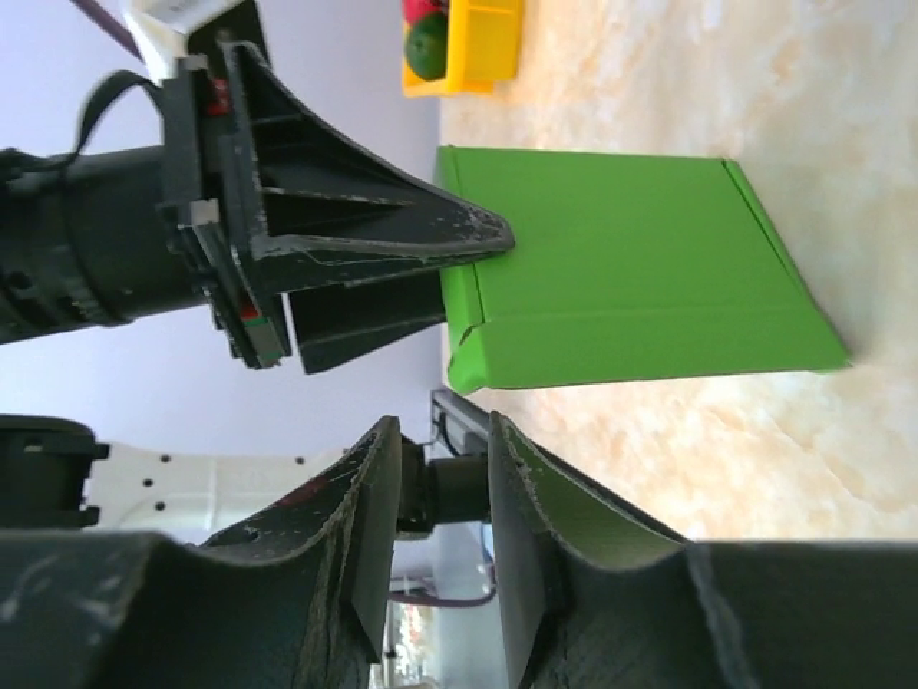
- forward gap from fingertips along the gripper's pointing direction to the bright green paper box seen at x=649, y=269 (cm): 6.5
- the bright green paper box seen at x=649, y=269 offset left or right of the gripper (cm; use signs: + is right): 7.0
